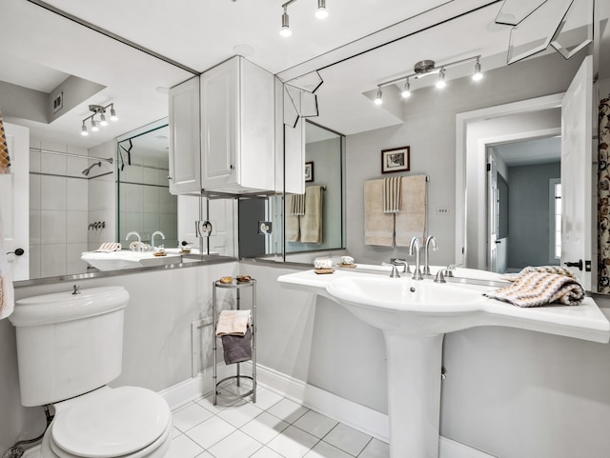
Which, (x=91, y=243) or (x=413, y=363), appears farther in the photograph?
(x=91, y=243)

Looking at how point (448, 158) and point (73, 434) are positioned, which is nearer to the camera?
point (73, 434)

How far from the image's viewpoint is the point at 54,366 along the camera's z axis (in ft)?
4.36

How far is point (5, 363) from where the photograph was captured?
4.44 ft

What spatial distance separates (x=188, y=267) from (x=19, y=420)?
105cm

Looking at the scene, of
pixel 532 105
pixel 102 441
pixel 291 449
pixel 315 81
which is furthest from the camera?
pixel 315 81

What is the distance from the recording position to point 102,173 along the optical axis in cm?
173

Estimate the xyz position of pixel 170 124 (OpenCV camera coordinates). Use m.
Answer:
(-0.95, -0.74, 2.16)

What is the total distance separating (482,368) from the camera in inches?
54.4

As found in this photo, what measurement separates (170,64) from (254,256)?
142cm

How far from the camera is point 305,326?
79.3 inches

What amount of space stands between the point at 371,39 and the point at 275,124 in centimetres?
81

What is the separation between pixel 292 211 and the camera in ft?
6.99

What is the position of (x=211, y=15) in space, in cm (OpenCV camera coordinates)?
(-48, -109, 156)

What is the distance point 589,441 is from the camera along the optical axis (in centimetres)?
117

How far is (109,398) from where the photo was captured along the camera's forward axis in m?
1.28

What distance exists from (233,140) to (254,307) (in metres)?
1.10

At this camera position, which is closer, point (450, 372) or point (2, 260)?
point (2, 260)

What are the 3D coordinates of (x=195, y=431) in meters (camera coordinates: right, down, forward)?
(-0.62, 1.16, 1.75)

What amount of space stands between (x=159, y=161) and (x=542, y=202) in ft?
7.25

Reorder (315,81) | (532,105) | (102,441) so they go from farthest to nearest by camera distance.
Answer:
(315,81)
(532,105)
(102,441)

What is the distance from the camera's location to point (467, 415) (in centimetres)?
142

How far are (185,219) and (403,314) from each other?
170 centimetres
